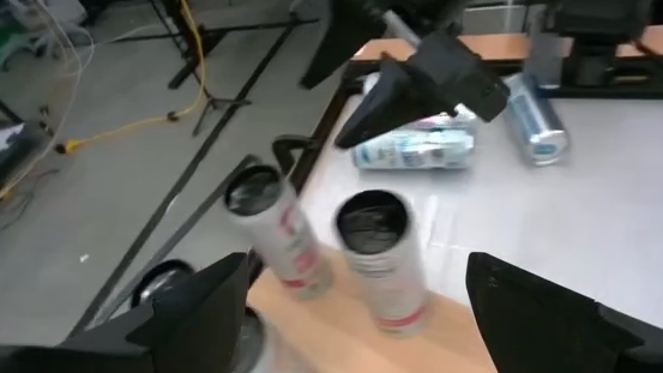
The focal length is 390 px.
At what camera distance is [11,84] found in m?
3.505

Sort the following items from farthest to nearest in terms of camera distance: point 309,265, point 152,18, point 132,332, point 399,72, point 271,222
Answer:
point 152,18 → point 309,265 → point 271,222 → point 399,72 → point 132,332

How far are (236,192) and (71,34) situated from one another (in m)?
4.549

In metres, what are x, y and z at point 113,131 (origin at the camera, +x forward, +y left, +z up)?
(2.474, 1.418, 0.358)

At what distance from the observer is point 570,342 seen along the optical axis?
2.68 inches

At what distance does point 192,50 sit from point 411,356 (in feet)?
9.535

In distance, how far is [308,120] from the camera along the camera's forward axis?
2.050m

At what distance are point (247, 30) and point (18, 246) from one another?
207.4 centimetres

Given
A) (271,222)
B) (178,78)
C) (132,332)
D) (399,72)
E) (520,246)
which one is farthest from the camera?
(178,78)

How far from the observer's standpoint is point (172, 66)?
288.4cm

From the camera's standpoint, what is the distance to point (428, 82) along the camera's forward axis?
0.212 m

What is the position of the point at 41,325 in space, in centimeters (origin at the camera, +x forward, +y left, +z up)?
(158.2, 124.2, -59.5)

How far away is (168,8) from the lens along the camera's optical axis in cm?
253.3

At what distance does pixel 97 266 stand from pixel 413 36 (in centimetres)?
191.1

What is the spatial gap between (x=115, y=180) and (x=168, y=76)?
102.1cm

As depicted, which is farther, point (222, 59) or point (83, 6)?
point (83, 6)

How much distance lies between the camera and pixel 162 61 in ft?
9.804

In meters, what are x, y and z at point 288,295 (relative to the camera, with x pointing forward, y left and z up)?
(0.423, 0.048, -0.121)

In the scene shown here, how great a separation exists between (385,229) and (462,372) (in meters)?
0.164

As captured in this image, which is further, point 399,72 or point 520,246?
point 520,246

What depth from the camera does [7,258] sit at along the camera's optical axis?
6.272ft

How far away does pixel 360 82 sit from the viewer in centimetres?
70.3
